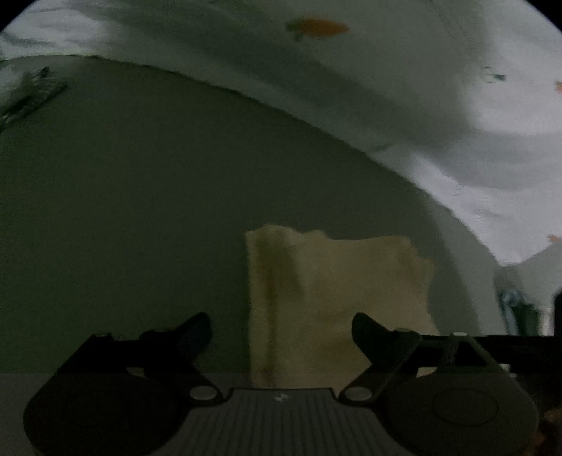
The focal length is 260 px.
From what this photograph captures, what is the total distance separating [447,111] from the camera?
1.145 feet

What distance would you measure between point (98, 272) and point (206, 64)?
35.3cm

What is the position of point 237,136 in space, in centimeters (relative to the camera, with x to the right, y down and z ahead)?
(-5.1, -12.2, 28.1)

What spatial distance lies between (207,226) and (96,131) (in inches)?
6.19

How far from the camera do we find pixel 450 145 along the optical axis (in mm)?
409

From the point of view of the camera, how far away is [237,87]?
0.341 metres

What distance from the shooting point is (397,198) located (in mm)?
394

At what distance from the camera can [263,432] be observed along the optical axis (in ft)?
0.146

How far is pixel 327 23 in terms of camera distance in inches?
10.51

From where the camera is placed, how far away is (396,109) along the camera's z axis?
0.369 meters

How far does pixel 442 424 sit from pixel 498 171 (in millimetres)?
649

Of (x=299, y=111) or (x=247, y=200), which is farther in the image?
(x=299, y=111)

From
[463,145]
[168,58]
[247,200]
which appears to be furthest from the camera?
[463,145]

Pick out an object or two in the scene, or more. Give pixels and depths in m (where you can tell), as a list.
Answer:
- small folded cream cloth (334, 287)
- pale sheet (386, 70): 0.315 m

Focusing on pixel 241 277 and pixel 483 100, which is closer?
pixel 241 277

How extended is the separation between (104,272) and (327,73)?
1.268 ft

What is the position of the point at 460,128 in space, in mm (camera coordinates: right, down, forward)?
(332, -213, 371)

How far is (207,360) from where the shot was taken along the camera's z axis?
152 millimetres
